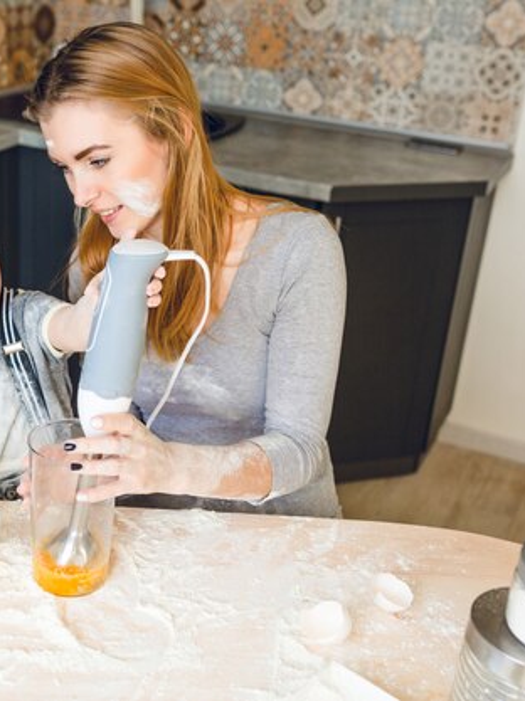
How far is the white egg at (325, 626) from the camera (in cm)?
99.8
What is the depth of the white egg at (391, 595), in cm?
105.9
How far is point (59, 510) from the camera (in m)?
1.047
